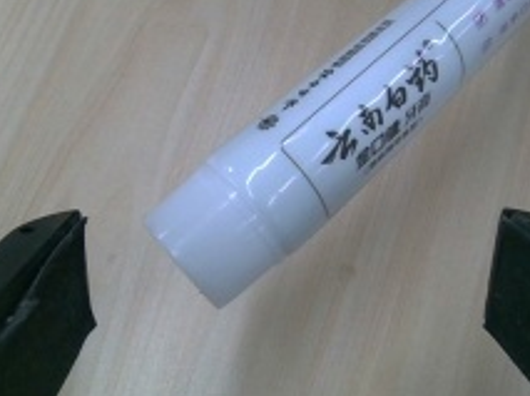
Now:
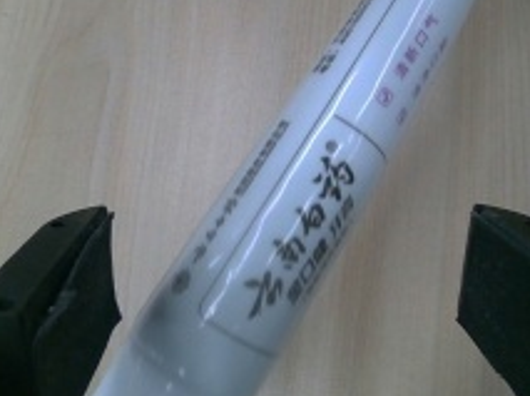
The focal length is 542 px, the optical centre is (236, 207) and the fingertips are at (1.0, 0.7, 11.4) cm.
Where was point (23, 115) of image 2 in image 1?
[118, 56]
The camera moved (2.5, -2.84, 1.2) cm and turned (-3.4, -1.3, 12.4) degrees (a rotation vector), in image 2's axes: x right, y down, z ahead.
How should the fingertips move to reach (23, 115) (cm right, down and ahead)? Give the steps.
Same point in image 1: (118, 56)
Lens distortion: small
With the camera's turn undone = (118, 56) rotated by (3.4, 1.3, -12.4) degrees = (95, 50)
Disparity in x = 95 - 23 = 72 px
Pixels from centre = 95 - 236 = -141 px
Depth = (focal length * move right - pixels from centre * move ahead) / disparity = (542 * 2.5 - (-141) * 1.2) / 72 = (1355 - (-169.2)) / 72 = 1524.2 / 72 = 21.2 cm
Right of the camera = (x - centre x) * depth / focal length = (23 - 236) * 21.2 / 542 = -8.3 cm
Down from the camera = (y - centre y) * depth / focal length = (115 - 207) * 21.2 / 542 = -3.6 cm
Offset = (right, down, depth) - fingertips = (-8.3, -3.6, 21.2) - (1.0, 0.7, 11.4) = (-9.3, -4.3, 9.8) cm
Is that point where the fingertips would close? no
